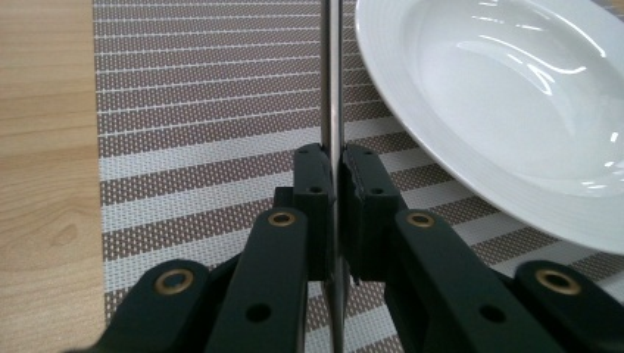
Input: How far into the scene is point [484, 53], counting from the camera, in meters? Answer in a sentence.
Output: Along the camera's viewing axis, point [484, 53] is 0.215 meters out.
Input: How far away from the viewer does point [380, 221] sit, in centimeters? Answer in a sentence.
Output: The camera is separated from point [380, 221] by 7.9 centimeters.
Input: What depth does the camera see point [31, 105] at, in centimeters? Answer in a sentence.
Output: Seen from the camera, point [31, 105] lies at a depth of 14.2 centimeters.
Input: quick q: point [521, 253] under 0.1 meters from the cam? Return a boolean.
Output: False
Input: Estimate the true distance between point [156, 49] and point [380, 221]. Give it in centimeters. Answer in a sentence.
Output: Taking depth into account, point [156, 49] and point [380, 221] are 15.8 centimeters apart.
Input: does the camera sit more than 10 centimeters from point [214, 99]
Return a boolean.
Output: True
